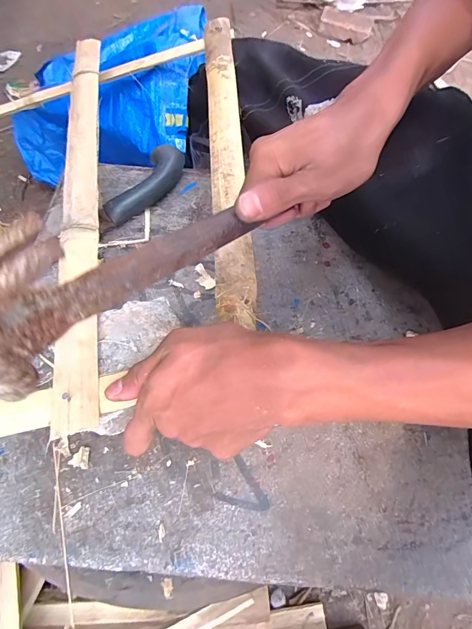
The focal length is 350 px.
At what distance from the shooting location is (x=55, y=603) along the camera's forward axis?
0.462 metres

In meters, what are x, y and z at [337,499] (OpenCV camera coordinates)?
(0.092, 0.166, 0.322)

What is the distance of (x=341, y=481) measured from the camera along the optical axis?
0.329 metres

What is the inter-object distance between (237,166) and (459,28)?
0.206 meters

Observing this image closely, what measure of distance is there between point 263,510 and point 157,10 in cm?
140.8

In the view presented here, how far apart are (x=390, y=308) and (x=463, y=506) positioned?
20.1cm

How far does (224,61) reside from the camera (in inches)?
17.22

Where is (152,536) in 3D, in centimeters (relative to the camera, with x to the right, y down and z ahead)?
(-7.1, 18.9, 30.8)

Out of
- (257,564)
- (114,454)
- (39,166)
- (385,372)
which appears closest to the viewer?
(385,372)

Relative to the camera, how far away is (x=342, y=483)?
1.077 feet

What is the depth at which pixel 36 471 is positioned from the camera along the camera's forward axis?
0.326 meters

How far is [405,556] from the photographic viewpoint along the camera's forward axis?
30.6cm

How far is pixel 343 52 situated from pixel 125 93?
807mm

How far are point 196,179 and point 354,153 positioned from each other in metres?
0.282

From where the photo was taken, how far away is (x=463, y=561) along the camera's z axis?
30.9 centimetres

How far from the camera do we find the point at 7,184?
0.806 meters

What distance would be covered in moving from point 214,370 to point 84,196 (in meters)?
0.234

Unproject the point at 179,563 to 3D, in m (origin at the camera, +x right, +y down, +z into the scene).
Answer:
(-0.047, 0.207, 0.301)

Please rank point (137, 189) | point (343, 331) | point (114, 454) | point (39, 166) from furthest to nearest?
point (39, 166) > point (137, 189) > point (343, 331) > point (114, 454)

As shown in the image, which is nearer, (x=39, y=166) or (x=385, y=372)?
(x=385, y=372)

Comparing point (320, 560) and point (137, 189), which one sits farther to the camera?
point (137, 189)

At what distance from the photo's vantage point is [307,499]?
0.320 m

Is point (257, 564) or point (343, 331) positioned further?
point (343, 331)
